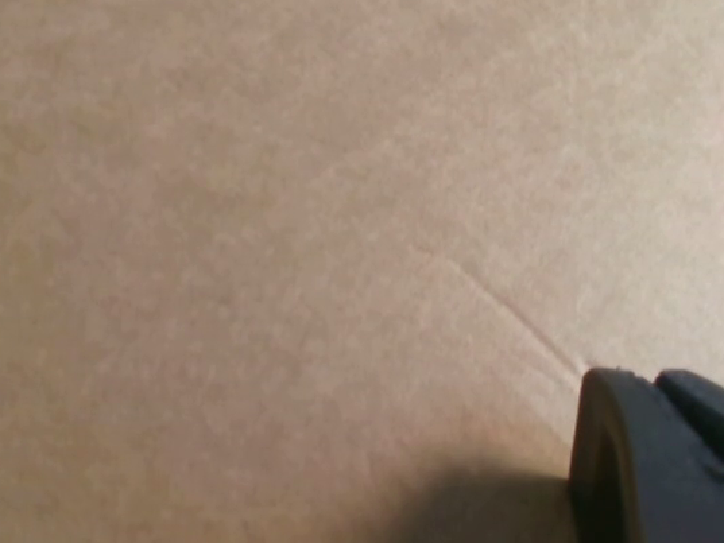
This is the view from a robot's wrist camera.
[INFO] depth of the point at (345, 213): 6.3 in
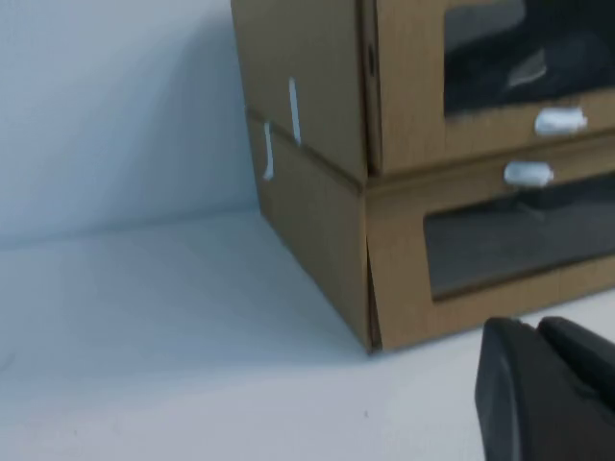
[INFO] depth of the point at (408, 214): 16.0 in
